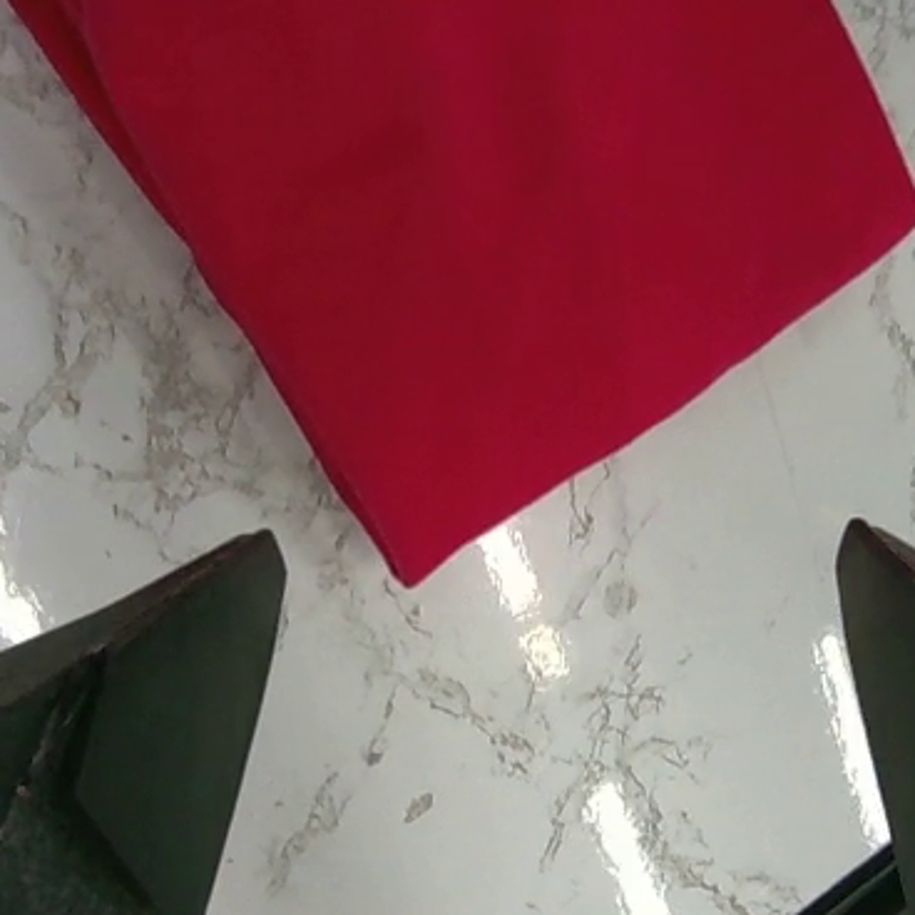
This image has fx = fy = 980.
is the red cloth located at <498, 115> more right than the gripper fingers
nope

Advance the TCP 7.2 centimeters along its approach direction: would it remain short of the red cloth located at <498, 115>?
yep

